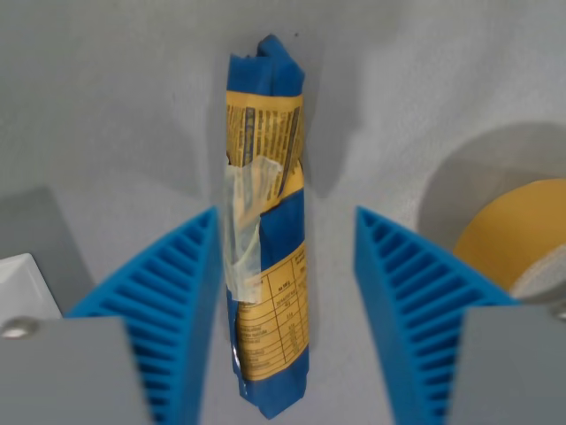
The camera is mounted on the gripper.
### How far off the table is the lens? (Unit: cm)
approx. 21.4 cm

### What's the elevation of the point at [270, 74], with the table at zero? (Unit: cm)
approx. 3.6 cm

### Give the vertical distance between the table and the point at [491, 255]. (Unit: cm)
approx. 2.7 cm

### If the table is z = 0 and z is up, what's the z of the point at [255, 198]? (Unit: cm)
approx. 3.3 cm

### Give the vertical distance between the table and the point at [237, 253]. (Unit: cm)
approx. 3.6 cm

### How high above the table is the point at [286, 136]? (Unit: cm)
approx. 3.2 cm

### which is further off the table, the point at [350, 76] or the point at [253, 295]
the point at [253, 295]

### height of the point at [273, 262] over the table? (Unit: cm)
approx. 3.0 cm

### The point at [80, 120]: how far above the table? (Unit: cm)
approx. 0.0 cm

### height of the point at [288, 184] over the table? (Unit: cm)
approx. 1.7 cm

